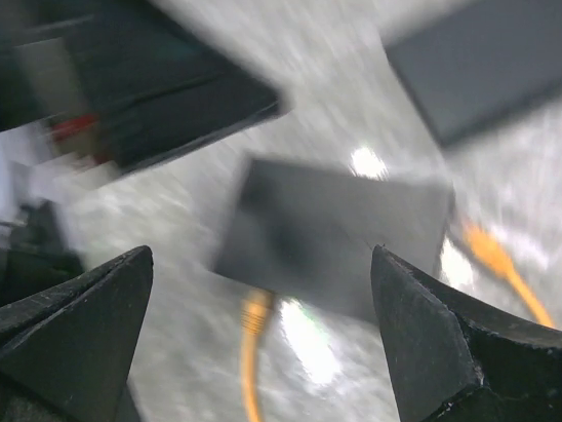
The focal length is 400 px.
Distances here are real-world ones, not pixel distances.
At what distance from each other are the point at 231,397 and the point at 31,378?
0.826ft

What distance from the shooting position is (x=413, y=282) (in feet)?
0.345

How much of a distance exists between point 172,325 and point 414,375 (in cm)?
27.4

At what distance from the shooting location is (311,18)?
0.379m

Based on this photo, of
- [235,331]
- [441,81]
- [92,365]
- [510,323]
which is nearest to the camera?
[510,323]

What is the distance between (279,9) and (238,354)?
1.059 ft

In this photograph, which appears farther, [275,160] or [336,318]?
[275,160]

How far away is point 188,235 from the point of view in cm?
35.9

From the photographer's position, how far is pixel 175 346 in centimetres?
33.2

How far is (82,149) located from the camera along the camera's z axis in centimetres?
15.1

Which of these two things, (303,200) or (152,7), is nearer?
(152,7)

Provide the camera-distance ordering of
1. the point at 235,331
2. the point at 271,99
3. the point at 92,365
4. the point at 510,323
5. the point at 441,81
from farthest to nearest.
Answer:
the point at 235,331, the point at 441,81, the point at 271,99, the point at 92,365, the point at 510,323

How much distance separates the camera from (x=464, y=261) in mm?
272

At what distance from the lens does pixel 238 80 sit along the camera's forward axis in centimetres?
16.4

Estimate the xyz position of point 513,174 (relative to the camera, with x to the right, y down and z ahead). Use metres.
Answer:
(0.159, -0.025, 0.277)

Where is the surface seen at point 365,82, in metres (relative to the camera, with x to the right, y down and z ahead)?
(0.071, -0.107, 0.338)

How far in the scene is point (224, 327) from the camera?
1.055 ft

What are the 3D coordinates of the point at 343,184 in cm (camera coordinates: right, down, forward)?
(4.4, -1.9, 29.2)

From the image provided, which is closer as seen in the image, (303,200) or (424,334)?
(424,334)

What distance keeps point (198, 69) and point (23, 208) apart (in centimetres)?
39.1

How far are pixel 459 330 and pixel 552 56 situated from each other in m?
0.267

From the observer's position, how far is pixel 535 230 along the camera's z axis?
26.2 cm

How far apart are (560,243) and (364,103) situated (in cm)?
17.2
